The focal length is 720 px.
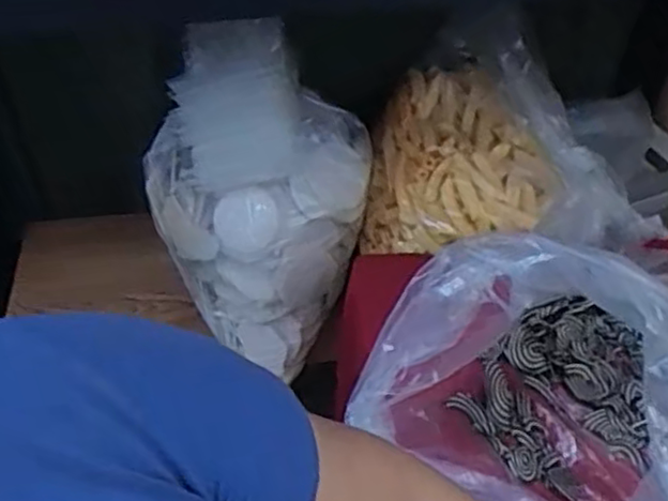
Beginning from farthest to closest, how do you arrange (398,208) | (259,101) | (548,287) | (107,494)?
(398,208) → (259,101) → (548,287) → (107,494)

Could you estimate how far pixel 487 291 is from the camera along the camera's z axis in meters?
0.485

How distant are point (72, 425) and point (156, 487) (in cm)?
3.1

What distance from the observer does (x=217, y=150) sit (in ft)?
2.293

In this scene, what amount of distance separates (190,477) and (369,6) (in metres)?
0.416

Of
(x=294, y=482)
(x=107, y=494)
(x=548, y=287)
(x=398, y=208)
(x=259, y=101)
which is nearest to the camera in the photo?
(x=107, y=494)

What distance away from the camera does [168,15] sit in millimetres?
557

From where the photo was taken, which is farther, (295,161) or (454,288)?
(295,161)

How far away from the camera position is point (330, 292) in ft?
2.644

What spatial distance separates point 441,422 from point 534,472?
0.079m

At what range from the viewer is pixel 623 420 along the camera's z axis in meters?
0.579

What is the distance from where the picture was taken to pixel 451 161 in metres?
0.733

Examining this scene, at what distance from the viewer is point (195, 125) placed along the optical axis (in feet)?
2.297

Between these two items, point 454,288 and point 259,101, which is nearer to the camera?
point 454,288

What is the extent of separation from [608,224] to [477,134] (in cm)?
18.7

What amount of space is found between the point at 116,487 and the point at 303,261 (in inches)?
21.46

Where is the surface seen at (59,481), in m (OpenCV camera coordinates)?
(-0.075, 0.063, 0.198)

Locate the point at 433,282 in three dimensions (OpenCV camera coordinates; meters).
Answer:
(0.068, 0.022, 0.495)

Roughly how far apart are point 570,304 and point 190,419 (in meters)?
0.459

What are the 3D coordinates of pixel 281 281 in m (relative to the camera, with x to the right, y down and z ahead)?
(-0.055, 0.032, 0.754)

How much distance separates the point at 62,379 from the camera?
0.698 ft

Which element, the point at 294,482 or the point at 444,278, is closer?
the point at 294,482

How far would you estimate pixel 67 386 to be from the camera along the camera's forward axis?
212mm
